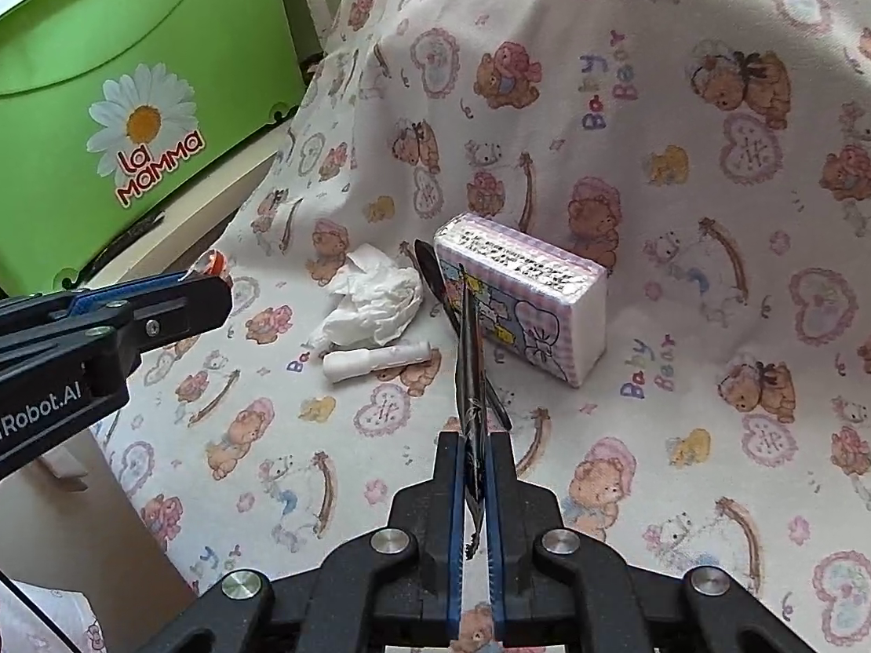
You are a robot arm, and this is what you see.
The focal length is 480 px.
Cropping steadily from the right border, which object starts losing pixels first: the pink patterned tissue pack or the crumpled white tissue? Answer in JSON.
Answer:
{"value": "the pink patterned tissue pack"}
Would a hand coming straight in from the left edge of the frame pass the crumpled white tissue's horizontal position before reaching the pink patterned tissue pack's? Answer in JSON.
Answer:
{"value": "yes"}
